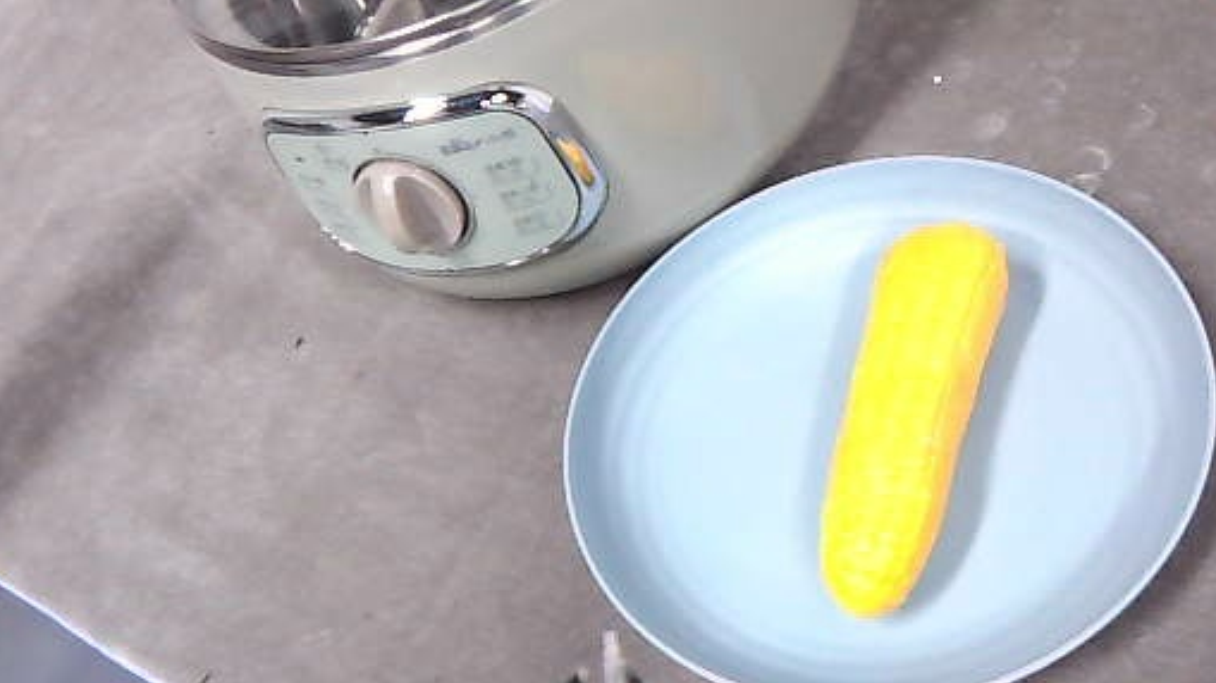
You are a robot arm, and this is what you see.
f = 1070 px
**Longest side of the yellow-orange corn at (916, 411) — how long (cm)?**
about 12.8 cm

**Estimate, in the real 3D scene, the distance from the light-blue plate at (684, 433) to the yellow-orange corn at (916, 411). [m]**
about 0.092 m

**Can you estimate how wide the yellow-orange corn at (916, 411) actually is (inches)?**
about 1.4 in

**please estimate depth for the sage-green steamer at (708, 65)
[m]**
about 0.351 m

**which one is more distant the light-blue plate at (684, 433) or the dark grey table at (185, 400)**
the dark grey table

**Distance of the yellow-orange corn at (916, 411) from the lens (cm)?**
about 31.6 cm

